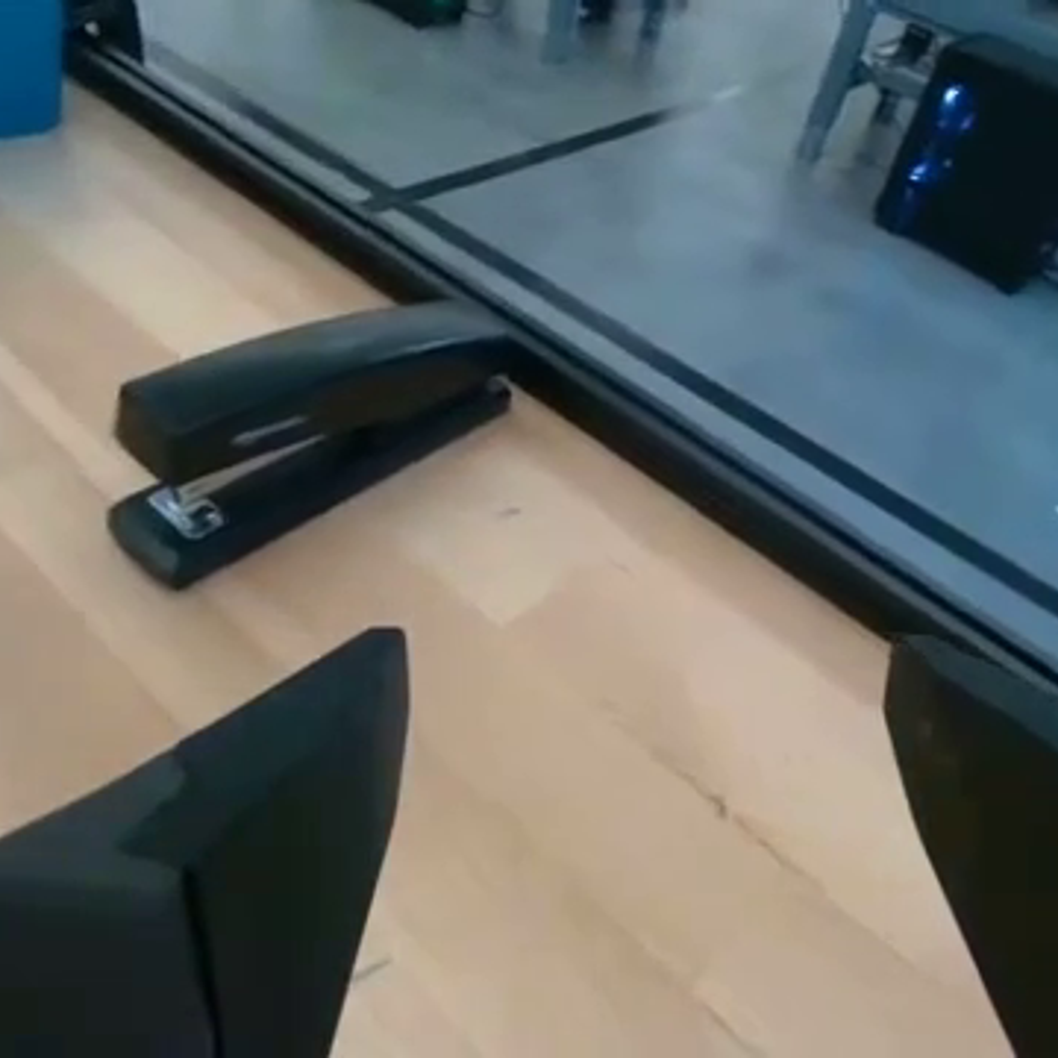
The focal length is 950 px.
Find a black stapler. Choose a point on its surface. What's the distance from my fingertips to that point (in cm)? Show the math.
Where the fingertips would meet: pixel (644, 685), depth ~ 10.9 cm
Black stapler: pixel (283, 421), depth ~ 29.4 cm
Forward = object depth - fingertip depth = 29.4 - 10.9 = 18.5 cm
Right of the fingertips ~ -9.4 cm
Down from the fingertips ~ -5.0 cm
Total distance = sqrt(forward**2 + right**2 + down**2) = sqrt(18.5**2 + (-9.4)**2 + (-5.0)**2) = 21.3 cm
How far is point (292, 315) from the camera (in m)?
0.409
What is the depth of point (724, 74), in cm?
341.3
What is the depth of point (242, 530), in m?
0.304
